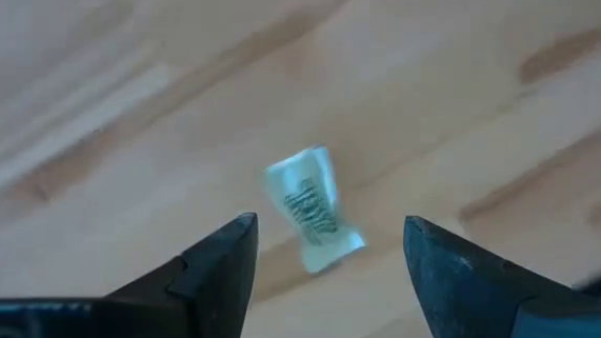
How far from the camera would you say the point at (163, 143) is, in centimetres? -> 16.3 cm
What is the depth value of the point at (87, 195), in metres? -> 0.165 m
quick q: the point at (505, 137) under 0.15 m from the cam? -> No
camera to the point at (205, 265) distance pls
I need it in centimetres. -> 7.0 cm
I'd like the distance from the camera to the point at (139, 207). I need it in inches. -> 6.7 in
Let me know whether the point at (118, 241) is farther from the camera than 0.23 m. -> No
